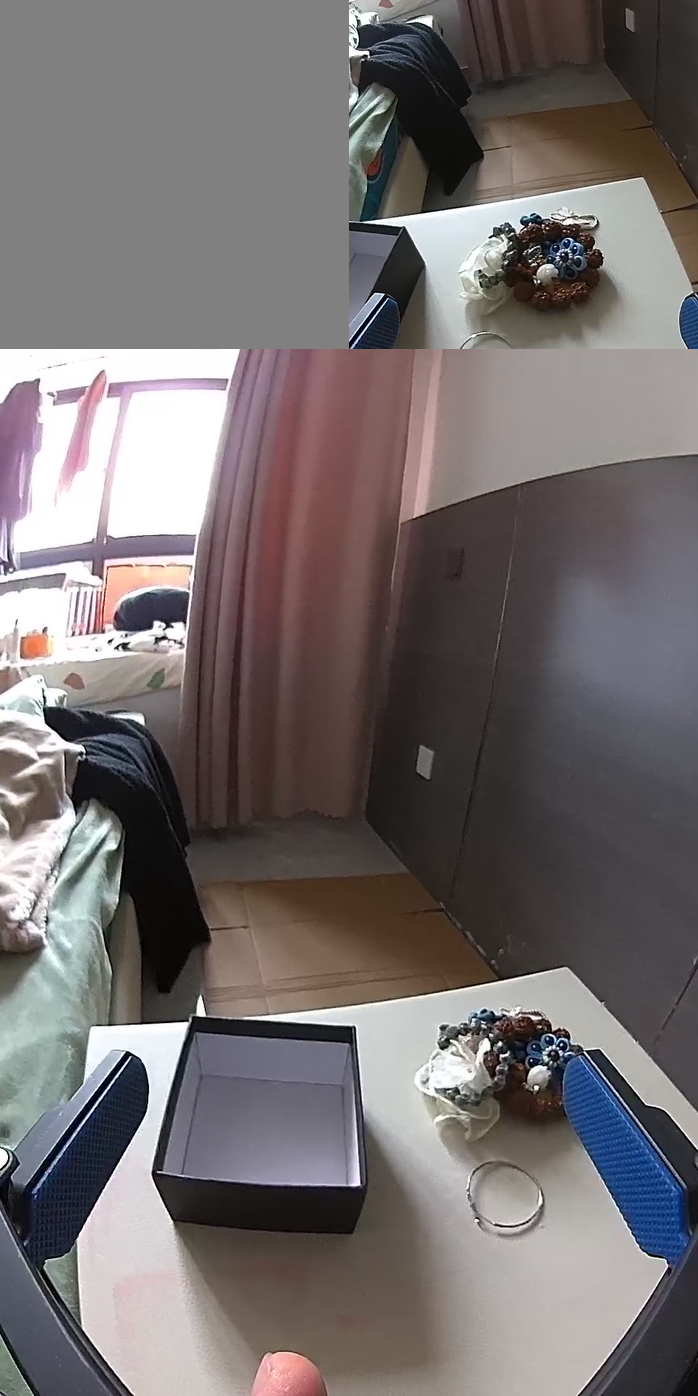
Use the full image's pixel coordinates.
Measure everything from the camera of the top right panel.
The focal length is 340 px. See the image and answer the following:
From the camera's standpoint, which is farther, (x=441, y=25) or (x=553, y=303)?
(x=441, y=25)

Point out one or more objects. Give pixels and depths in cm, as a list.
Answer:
- black garment [423, 86]: 93.4 cm

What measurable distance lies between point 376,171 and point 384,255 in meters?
0.421

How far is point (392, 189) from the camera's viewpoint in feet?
2.492

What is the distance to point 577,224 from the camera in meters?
0.349

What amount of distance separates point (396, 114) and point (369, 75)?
0.138m

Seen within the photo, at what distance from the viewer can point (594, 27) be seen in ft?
5.233

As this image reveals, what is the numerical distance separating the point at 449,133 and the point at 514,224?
78.2 cm

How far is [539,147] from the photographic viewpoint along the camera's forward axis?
1259 millimetres

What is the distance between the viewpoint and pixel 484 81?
1723mm

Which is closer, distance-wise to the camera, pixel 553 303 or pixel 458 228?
pixel 553 303

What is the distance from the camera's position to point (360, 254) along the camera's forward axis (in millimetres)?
364

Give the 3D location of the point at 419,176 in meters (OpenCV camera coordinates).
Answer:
(-0.304, 0.002, 0.961)

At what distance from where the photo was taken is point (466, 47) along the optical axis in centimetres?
158.7

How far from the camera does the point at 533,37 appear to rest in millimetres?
1596

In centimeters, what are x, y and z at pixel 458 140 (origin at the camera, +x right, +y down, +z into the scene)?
(-22.0, -11.5, 113.7)

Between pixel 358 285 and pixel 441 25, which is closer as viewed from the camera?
pixel 358 285

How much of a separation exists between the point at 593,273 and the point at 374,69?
794 millimetres
